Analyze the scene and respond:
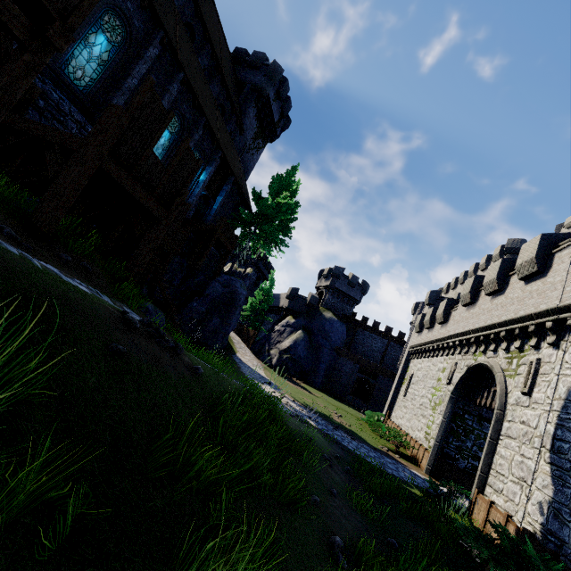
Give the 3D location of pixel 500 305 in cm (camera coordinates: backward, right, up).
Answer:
(-1458, 1100, -103)

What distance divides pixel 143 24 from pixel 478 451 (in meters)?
27.5

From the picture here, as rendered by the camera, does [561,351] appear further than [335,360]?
No

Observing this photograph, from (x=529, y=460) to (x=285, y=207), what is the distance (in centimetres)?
2311

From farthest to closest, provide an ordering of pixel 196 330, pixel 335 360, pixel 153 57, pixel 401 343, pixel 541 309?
pixel 401 343 → pixel 335 360 → pixel 196 330 → pixel 153 57 → pixel 541 309

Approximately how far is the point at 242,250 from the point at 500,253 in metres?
28.8

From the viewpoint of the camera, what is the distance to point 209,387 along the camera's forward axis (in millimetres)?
5371

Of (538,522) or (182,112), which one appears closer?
(538,522)

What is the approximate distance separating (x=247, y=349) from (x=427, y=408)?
18428 mm

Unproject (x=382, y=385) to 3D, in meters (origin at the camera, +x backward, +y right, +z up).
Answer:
(-36.12, 12.25, -12.70)

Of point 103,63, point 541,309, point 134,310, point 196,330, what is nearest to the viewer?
point 134,310

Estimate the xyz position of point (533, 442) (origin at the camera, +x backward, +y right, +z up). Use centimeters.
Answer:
(-976, 846, -535)

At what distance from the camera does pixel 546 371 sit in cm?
1047

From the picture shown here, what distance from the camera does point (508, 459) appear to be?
10.5m

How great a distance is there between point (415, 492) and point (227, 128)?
94.8 ft

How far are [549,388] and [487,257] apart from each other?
3043 cm

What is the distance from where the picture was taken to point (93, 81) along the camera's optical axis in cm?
1227

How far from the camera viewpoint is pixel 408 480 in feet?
41.3

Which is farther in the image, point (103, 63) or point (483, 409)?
point (483, 409)

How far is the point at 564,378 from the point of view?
961 centimetres

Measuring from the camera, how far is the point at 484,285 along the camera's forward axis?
1628 centimetres

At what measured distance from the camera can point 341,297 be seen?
1746 inches

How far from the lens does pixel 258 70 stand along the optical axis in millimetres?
29281
